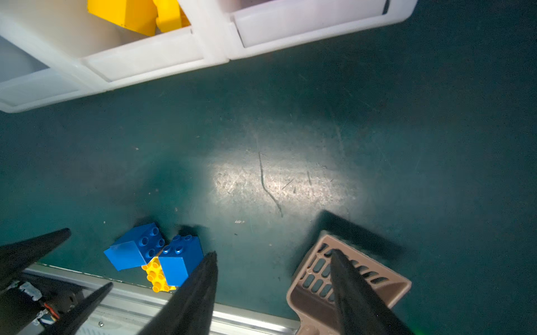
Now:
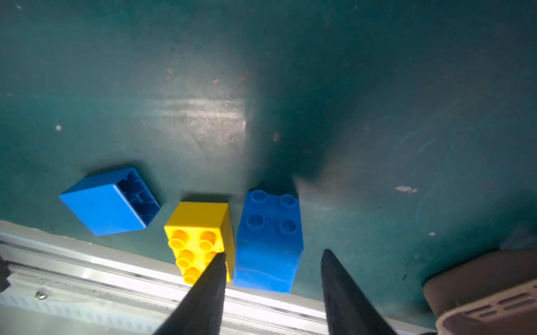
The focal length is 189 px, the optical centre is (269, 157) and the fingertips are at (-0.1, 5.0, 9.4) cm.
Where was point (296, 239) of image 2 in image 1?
[181, 254]
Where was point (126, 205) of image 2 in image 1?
[135, 247]
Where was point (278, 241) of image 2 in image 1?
[173, 256]
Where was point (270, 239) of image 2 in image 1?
[170, 255]
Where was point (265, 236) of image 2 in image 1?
[168, 254]
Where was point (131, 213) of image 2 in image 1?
[137, 252]
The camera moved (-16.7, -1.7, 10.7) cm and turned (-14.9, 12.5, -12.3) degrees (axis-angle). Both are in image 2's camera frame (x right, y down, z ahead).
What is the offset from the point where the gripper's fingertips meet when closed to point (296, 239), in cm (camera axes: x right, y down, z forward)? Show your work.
Match in image 1: (181, 254)
Lens distortion: small
Corrected for the turn = (181, 254) rotated by (14.9, -12.5, 12.3) degrees = (120, 182)
Parallax in x = 120 - 296 = -176 px
Pixels from centre = 120 - 269 = -149 px
Depth = (focal length × move right - pixels from centre × move ahead) / parallax = (189 × (-16.7) - (-149) × 10.7) / (-176) = (-3156.3 - (-1594.3)) / (-176) = -1562 / (-176) = 8.9 cm
Right of the camera ≈ 1.3 cm
Down from the camera ≈ 3.7 cm
Offset = (right, down, depth) - fingertips = (1.3, 3.7, 8.9) - (-0.1, 5.0, 9.4) = (1.4, -1.3, -0.5) cm
Between the fingers? maybe
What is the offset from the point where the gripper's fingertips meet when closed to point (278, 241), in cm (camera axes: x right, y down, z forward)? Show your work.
Match in image 1: (173, 256)
Lens distortion: small
Corrected for the turn = (173, 256) rotated by (14.9, -12.5, 12.3) degrees = (110, 182)
Parallax in x = 110 - 278 = -168 px
Pixels from centre = 110 - 269 = -159 px
Depth = (focal length × move right - pixels from centre × move ahead) / parallax = (189 × (-16.7) - (-159) × 10.7) / (-168) = (-3156.3 - (-1701.3)) / (-168) = -1455 / (-168) = 8.7 cm
Right of the camera ≈ 0.4 cm
Down from the camera ≈ 3.7 cm
Offset = (right, down, depth) - fingertips = (0.4, 3.7, 8.7) - (-0.1, 5.0, 9.4) = (0.5, -1.3, -0.7) cm
Between the fingers? maybe
